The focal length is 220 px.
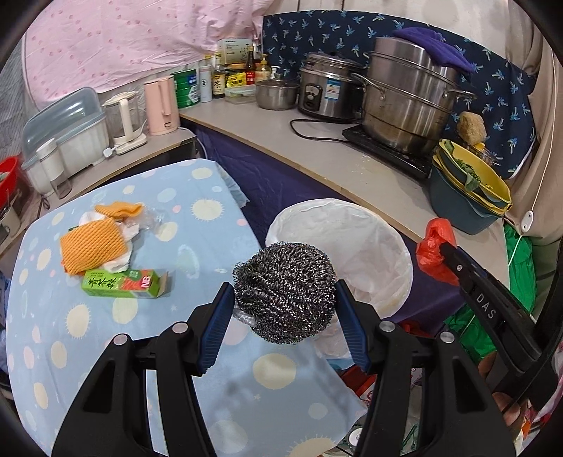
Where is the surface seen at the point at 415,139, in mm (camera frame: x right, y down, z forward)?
(363, -242, 474)

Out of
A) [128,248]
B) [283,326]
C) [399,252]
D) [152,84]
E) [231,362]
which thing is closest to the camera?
[283,326]

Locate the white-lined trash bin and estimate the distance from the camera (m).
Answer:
(352, 243), 0.464 m

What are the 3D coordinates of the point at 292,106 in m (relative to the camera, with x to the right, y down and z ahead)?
(0.041, -0.507, 0.799)

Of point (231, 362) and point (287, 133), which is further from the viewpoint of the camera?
point (287, 133)

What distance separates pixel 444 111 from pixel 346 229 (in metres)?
0.428

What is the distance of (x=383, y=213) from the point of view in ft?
1.300

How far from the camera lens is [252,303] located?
0.353 feet

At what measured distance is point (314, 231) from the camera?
1.533 ft

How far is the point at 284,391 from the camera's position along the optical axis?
213mm

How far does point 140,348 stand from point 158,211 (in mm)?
390

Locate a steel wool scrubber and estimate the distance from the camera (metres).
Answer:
(285,288), 0.106 metres

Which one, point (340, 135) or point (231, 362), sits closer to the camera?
point (231, 362)

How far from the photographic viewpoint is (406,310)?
0.580 meters

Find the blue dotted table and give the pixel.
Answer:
(106, 334)

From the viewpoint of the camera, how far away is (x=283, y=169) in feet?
2.104

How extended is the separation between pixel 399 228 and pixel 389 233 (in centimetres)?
2.8

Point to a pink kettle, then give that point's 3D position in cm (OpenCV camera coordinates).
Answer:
(160, 105), at (-47.5, -47.7, 64.8)

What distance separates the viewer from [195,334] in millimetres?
70

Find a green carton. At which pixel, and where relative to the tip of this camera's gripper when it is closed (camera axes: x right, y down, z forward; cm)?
[123,283], offset (-23.4, 4.7, 11.9)

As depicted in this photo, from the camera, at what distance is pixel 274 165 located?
0.658m

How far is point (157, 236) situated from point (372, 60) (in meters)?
0.674
